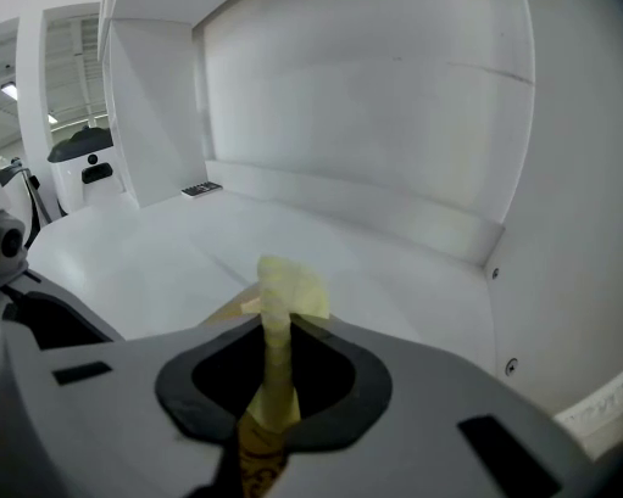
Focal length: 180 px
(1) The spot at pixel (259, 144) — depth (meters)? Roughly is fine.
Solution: about 0.37 meters
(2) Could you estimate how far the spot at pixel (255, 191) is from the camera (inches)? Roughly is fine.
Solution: about 16 inches
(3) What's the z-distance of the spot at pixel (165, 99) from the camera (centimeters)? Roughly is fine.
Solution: about 28 centimeters
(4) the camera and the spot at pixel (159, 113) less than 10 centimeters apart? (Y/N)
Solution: N
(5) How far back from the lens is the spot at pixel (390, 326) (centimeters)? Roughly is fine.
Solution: about 17 centimeters
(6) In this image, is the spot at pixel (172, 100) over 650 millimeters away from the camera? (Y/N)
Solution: N
